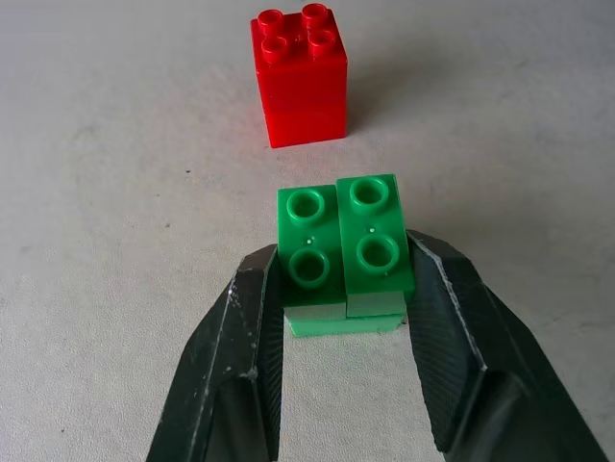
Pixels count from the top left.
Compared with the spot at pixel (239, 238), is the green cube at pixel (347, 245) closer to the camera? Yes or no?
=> yes
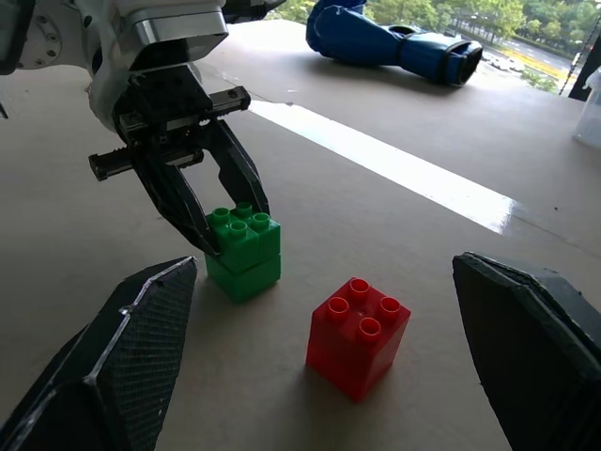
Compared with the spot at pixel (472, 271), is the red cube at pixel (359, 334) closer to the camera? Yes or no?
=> no
